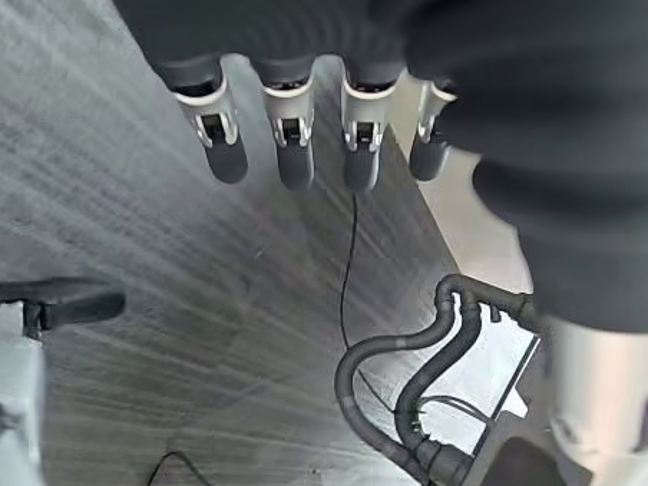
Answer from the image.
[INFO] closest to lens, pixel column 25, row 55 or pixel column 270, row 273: Pixel column 25, row 55
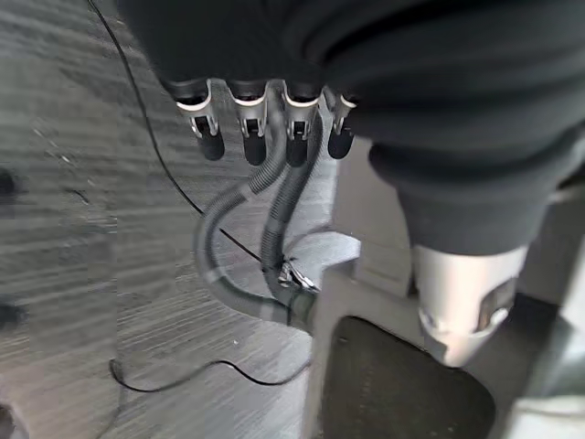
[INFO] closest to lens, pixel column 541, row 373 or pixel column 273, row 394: Pixel column 541, row 373
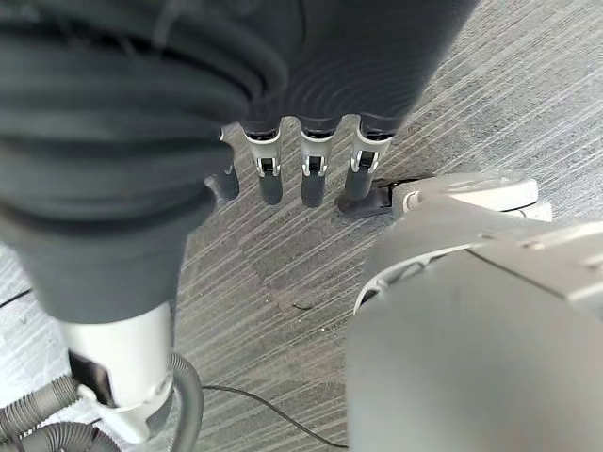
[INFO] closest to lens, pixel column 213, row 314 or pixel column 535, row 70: Pixel column 535, row 70
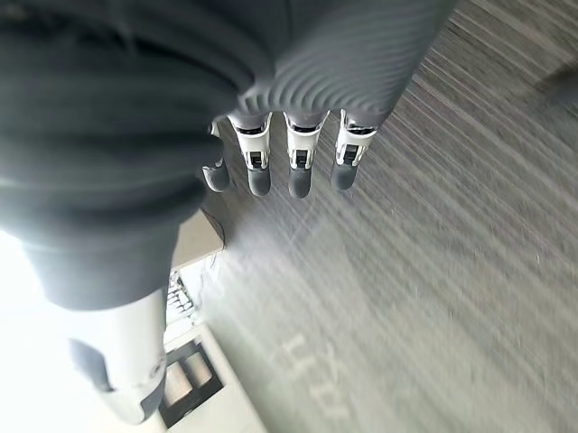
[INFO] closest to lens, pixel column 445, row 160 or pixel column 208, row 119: Pixel column 208, row 119
